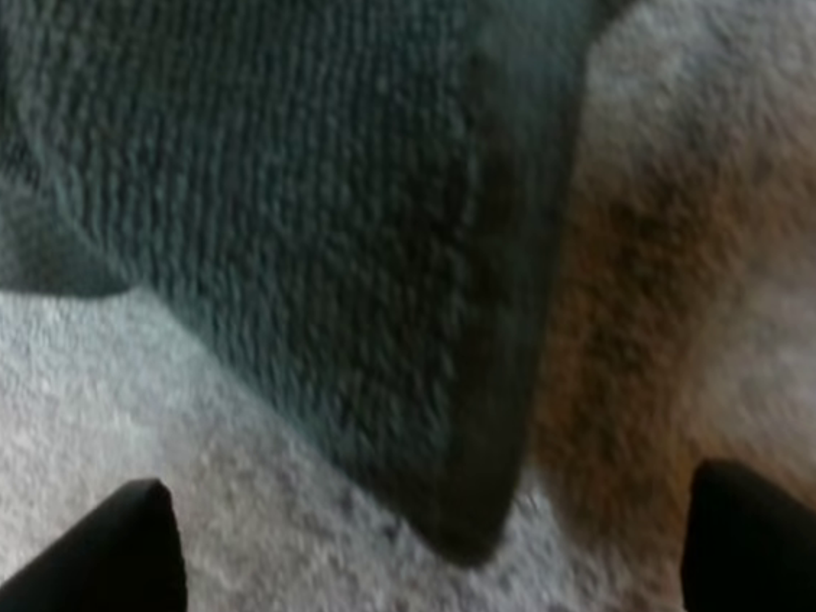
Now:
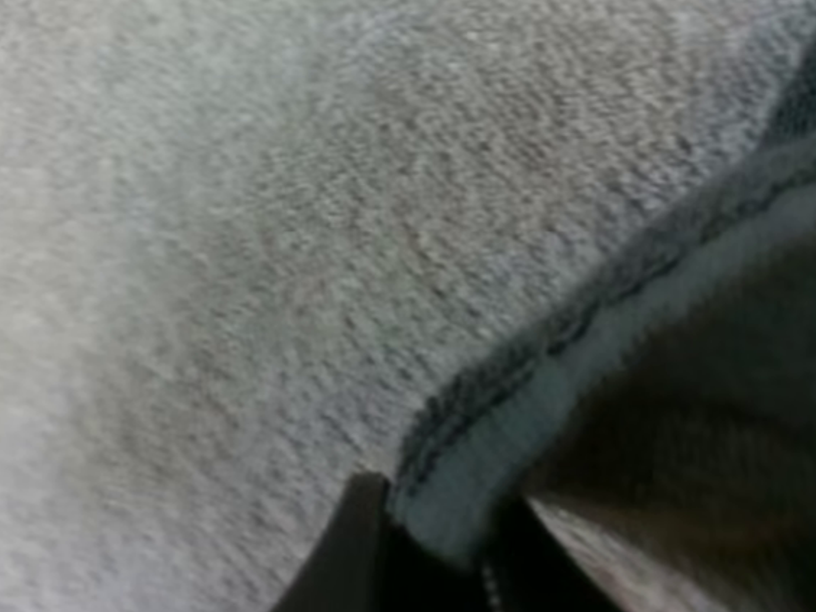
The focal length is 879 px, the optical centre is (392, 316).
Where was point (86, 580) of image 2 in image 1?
out of view
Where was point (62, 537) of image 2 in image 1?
out of view
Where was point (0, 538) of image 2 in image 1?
out of view
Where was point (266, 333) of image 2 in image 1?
out of view
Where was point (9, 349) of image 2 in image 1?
out of view
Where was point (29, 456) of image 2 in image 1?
out of view
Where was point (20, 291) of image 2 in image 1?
out of view
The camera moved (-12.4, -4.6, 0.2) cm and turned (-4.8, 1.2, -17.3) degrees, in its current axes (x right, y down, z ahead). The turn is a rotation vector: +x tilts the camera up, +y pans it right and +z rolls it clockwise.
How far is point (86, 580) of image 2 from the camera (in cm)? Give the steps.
In image 1: out of view, so can't triangulate
Estimated depth ≈ 21.1 cm
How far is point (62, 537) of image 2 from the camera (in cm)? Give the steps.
In image 1: out of view, so can't triangulate
Estimated depth ≈ 21.2 cm
